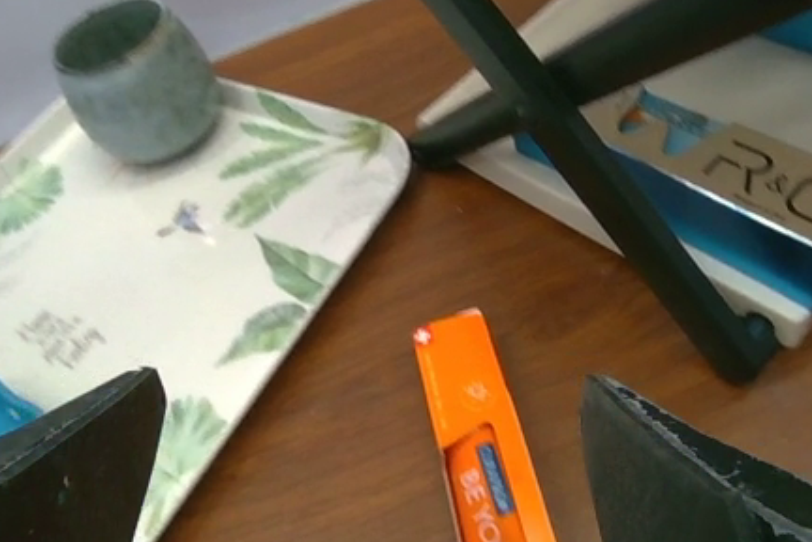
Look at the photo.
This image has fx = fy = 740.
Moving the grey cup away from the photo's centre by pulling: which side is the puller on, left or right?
left
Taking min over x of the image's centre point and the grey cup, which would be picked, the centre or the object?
the object
